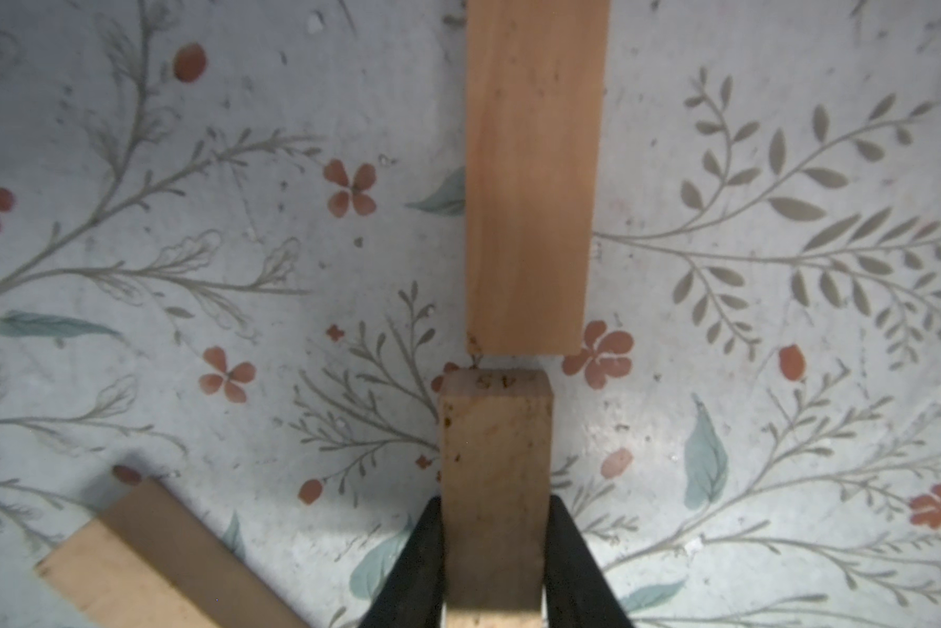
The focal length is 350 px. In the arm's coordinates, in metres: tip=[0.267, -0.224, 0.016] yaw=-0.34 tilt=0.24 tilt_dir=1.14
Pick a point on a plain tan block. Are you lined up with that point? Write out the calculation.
Plain tan block: pixel (494, 464)
Going straight down, the gripper lands at: (492, 513)
Error right in the picture ≈ 0.000 m
Error up in the picture ≈ 0.022 m
Picture right, in the arm's axes = (cos(yaw), sin(yaw)) = (cos(-0.34), sin(-0.34)) = (0.943, -0.333)
Picture up, in the arm's axes = (-sin(yaw), cos(yaw)) = (0.333, 0.943)
Move = error right · picture right + error up · picture up = 0.000 · (0.943, -0.333) + 0.022 · (0.333, 0.943) = (0.007, 0.021) m
Target = tip + move = (0.267, -0.224) + (0.007, 0.021) = (0.274, -0.203) m
Length of the move = √(0.007² + 0.021²) = 0.022 m
Lined up (within 0.02 m)? 0.022 ≥ 0.02, so no
